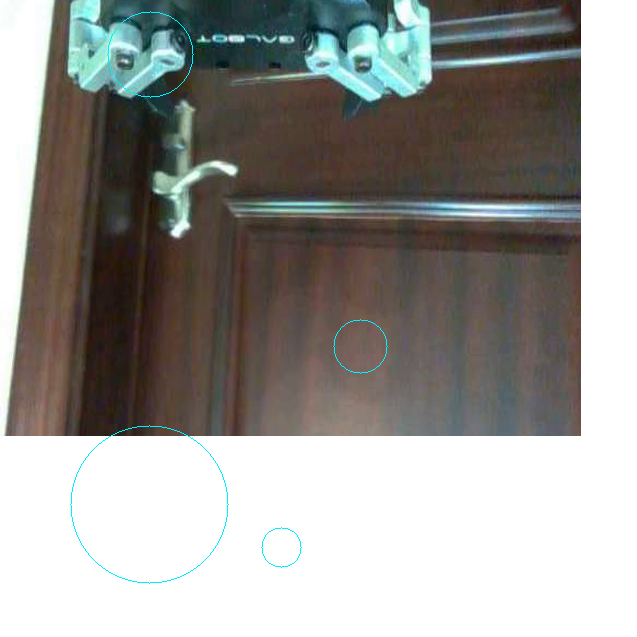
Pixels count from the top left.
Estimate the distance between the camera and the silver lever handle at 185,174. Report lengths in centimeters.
46.2
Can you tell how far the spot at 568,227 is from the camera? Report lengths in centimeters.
39.6
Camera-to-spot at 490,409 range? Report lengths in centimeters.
38.7
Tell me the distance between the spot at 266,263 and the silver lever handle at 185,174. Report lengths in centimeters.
13.7
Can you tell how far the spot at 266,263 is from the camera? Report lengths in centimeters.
45.6
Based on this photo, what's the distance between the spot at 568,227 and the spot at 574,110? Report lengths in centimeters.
9.8
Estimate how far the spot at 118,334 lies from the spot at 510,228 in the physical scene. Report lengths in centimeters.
47.0
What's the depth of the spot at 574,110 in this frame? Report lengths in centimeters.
40.8
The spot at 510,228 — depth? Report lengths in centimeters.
40.7
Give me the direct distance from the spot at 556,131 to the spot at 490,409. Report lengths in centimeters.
23.8
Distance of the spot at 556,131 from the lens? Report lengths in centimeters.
40.9
